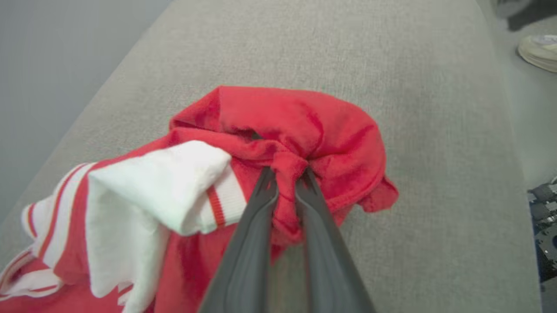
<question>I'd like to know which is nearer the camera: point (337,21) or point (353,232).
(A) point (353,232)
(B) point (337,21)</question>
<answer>(A) point (353,232)</answer>
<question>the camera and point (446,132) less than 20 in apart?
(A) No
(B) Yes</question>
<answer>(B) Yes</answer>
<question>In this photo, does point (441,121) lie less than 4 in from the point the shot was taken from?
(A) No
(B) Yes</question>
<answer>(A) No</answer>
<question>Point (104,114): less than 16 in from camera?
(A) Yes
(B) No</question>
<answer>(A) Yes</answer>
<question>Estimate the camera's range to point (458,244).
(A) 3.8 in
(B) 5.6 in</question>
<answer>(B) 5.6 in</answer>
